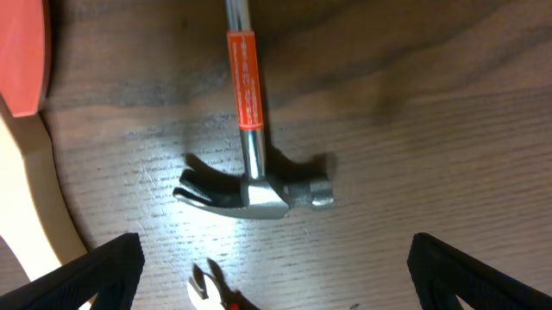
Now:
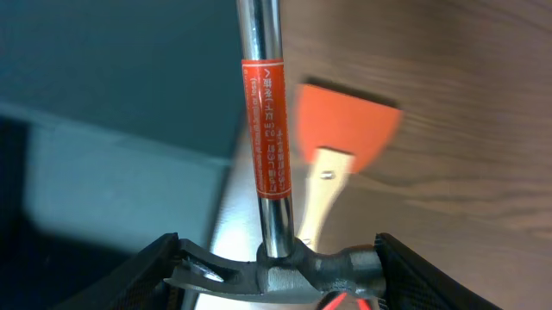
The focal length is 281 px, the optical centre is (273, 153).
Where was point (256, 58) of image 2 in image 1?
moved
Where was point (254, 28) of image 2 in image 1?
moved
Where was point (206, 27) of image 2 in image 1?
out of view
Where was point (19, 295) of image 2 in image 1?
out of view
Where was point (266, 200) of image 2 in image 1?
moved
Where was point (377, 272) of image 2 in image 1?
on the gripper
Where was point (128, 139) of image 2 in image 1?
out of view
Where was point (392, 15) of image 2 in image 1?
out of view
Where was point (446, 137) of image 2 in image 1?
out of view
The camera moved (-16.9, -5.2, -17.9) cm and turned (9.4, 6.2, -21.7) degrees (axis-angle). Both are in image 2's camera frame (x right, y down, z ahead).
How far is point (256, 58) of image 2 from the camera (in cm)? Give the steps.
Match in image 1: it moved, so can't triangulate
Estimated depth ≈ 6.4 cm
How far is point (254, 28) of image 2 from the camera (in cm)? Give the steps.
Match in image 1: it moved, so can't triangulate
Estimated depth ≈ 6.2 cm
